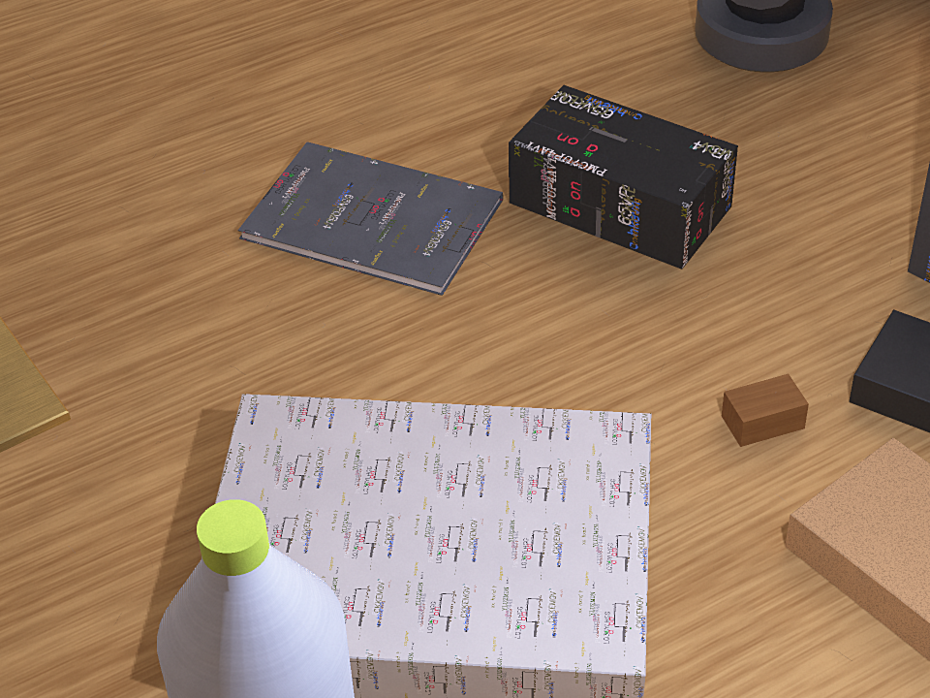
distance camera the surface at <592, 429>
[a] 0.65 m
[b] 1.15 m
b
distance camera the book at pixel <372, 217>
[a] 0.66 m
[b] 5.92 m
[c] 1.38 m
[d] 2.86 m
c
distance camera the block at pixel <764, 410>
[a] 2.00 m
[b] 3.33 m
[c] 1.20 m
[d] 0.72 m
c
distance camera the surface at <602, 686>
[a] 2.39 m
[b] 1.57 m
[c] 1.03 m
c
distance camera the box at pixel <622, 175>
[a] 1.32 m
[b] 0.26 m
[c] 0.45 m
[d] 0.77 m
a
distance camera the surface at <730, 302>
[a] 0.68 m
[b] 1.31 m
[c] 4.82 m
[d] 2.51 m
b
